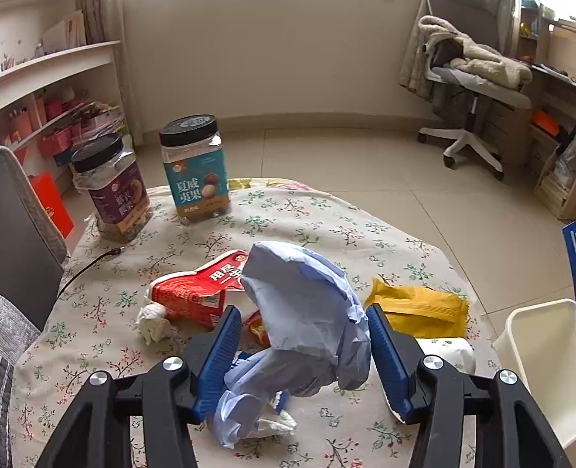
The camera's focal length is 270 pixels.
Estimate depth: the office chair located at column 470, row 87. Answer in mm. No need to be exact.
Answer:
854
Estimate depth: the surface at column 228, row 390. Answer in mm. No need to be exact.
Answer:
85
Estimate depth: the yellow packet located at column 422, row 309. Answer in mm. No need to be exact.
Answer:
263
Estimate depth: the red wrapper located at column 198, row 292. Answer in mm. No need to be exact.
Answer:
235
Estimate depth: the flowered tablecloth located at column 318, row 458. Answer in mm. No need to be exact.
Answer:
173
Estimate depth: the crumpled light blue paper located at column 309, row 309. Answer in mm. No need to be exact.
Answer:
91
